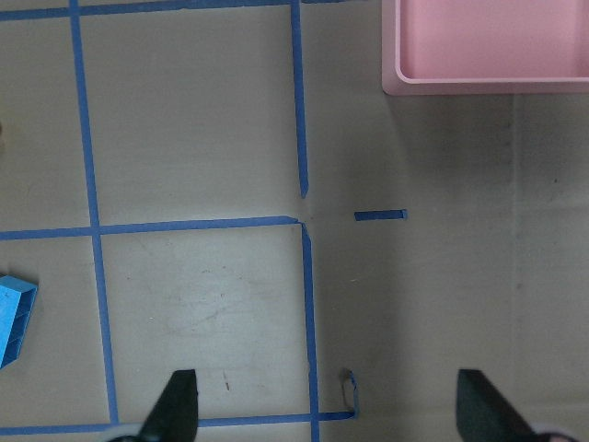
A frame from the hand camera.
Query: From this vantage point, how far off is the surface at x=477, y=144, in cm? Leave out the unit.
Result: 47.9
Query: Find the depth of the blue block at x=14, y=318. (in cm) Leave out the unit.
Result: 46.9
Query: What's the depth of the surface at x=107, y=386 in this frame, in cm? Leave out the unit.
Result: 50.9
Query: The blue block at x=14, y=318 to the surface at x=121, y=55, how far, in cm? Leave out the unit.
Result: 31.2
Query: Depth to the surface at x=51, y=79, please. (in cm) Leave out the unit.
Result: 47.1
